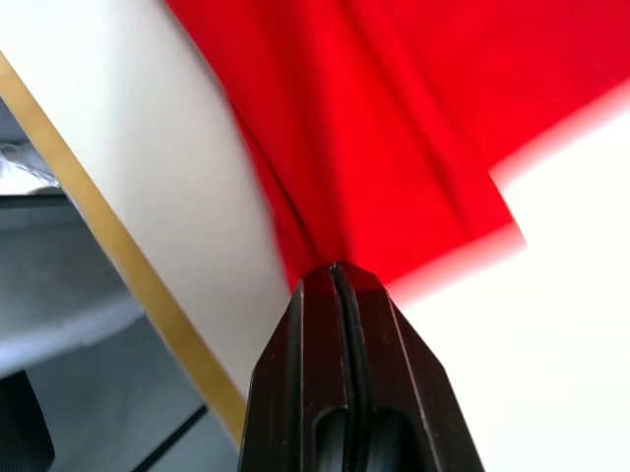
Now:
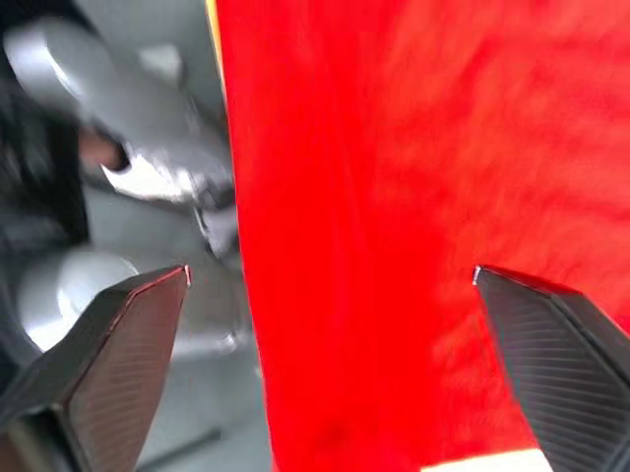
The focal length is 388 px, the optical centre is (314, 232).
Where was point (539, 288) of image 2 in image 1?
on the gripper
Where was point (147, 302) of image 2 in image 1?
on the gripper
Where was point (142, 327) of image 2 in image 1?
on the gripper
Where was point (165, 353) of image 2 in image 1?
on the gripper
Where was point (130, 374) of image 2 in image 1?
on the gripper
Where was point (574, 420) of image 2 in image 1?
on the gripper
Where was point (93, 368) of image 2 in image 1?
on the gripper
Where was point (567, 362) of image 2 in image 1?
on the gripper
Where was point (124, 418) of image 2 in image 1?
on the gripper
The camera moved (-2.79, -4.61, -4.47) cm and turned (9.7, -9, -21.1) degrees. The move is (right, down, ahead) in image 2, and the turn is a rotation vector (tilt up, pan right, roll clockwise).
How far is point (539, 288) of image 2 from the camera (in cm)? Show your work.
Same point in image 1: it moves with the camera, so can't triangulate
Depth: about 7.8 cm
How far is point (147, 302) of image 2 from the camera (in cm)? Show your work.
Same point in image 1: it moves with the camera, so can't triangulate
Depth: about 7.9 cm
